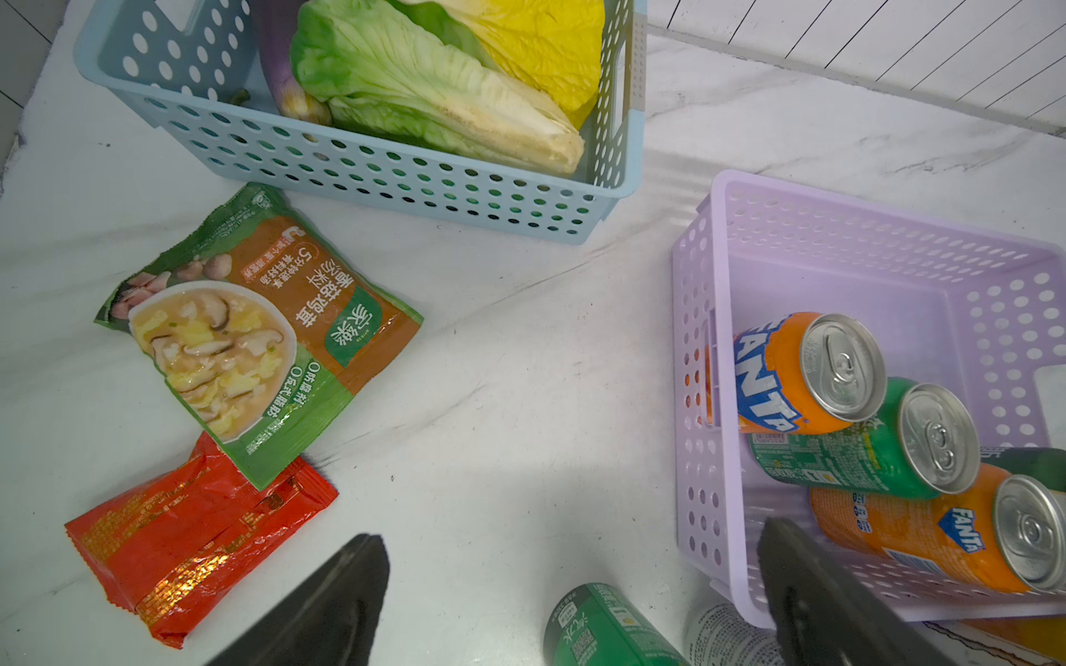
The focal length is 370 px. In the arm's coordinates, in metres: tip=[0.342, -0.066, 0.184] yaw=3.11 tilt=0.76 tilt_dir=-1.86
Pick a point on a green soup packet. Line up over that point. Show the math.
Green soup packet: at (253, 329)
Going straight down, the gripper lands at: (492, 482)
Error right in the image ≈ -0.148 m
Error up in the image ≈ 0.085 m
Image right, in the arm's axes = (cos(yaw), sin(yaw)) = (cos(3.11), sin(3.11)) = (-1.000, 0.032)
Image up, in the arm's axes = (-sin(yaw), cos(yaw)) = (-0.032, -1.000)
Move = error right × image right + error up × image up = -0.148 × (-1.000, 0.032) + 0.085 × (-0.032, -1.000) = (0.145, -0.090) m
New position = tip + move = (0.342, -0.066) + (0.145, -0.090) = (0.487, -0.156) m
Distance to move = √(0.145² + (-0.090)²) = 0.171 m
Lined up already (within 0.02 m)? 0.171 ≥ 0.02, so no
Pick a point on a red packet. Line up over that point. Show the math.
Red packet: at (196, 536)
Going straight down, the gripper lands at: (492, 482)
Error right in the image ≈ -0.155 m
Error up in the image ≈ -0.020 m
Image right, in the arm's axes = (cos(yaw), sin(yaw)) = (cos(3.11), sin(3.11)) = (-1.000, 0.032)
Image up, in the arm's axes = (-sin(yaw), cos(yaw)) = (-0.032, -1.000)
Move = error right × image right + error up × image up = -0.155 × (-1.000, 0.032) + (-0.020) × (-0.032, -1.000) = (0.156, 0.015) m
New position = tip + move = (0.342, -0.066) + (0.156, 0.015) = (0.498, -0.051) m
Distance to move = √(0.156² + 0.015²) = 0.157 m
Lined up already (within 0.02 m)? 0.157 ≥ 0.02, so no
